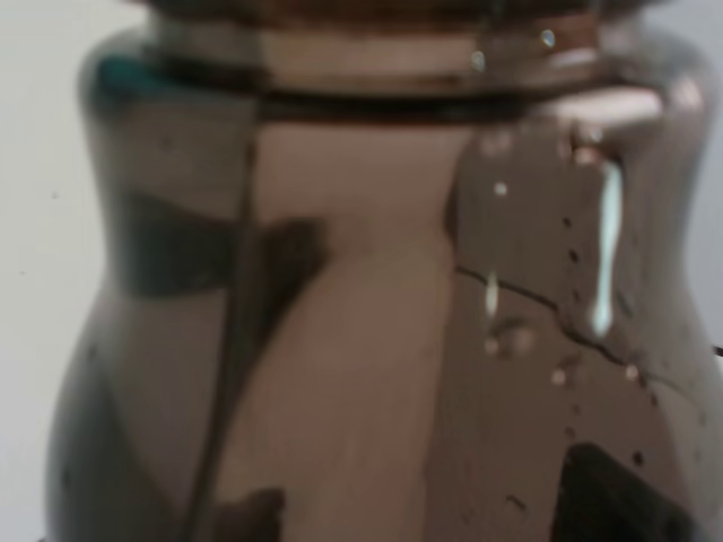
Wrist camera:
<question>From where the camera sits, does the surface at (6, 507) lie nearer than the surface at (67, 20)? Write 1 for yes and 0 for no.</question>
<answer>0</answer>
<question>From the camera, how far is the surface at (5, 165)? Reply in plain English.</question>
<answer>I'd estimate 223 mm.</answer>
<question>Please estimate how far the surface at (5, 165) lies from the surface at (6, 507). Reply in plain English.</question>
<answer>Somewhere around 130 mm.</answer>
